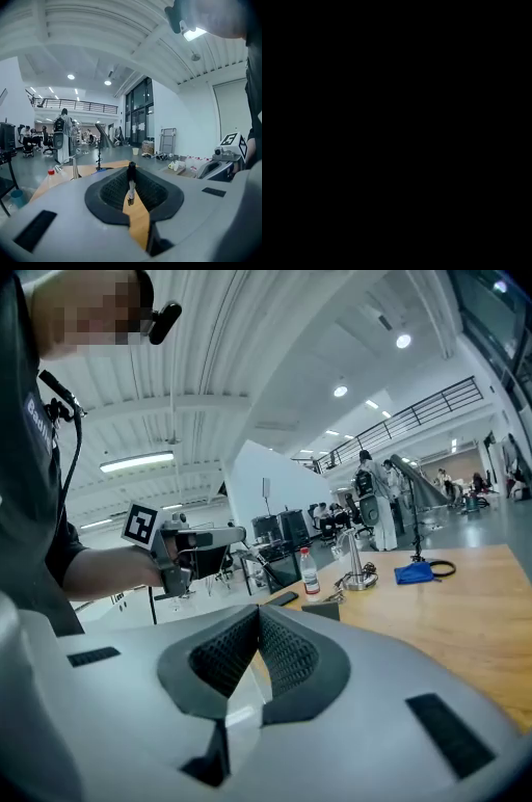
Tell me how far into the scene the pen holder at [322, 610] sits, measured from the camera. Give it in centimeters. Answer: 32 cm
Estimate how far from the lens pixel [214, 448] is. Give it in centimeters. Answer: 284 cm
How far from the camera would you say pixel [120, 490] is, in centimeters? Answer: 293 cm
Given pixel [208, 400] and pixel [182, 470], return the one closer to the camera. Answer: pixel [208, 400]
